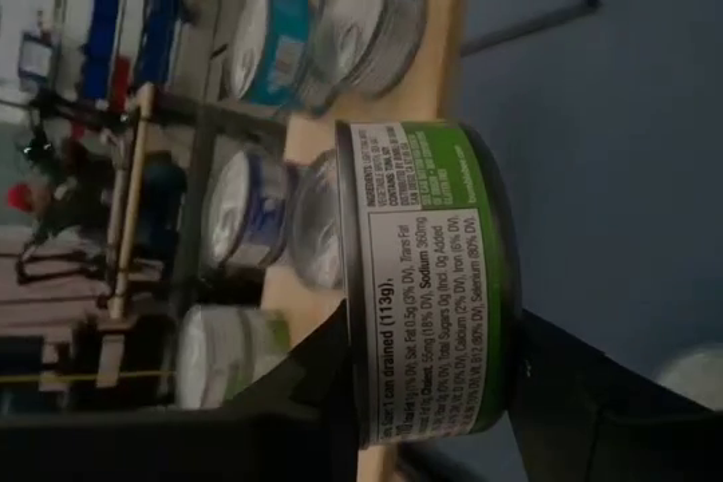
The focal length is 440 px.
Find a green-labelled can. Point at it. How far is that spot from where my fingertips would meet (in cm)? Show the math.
Where the fingertips would meet: at (436, 320), depth ≈ 11.0 cm
Green-labelled can: at (430, 260), depth ≈ 8.4 cm
Forward = object depth − fingertip depth = 8.4 − 11.0 = -2.6 cm
Right of the fingertips ≈ -0.4 cm
Down from the fingertips ≈ -1.6 cm
Total distance = √(forward² + right² + down²) = √((-2.6)² + (-0.4)² + (-1.6)²) = 3.1 cm
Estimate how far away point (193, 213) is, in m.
2.54
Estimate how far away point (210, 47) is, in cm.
259.9
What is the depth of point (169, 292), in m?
2.56
